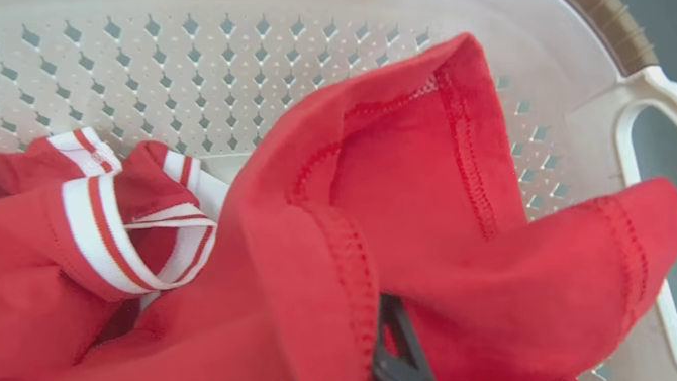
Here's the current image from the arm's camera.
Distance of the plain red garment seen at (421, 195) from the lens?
14.9 cm.
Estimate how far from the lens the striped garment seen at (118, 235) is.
17.8 cm.
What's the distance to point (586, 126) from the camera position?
18.4 cm.
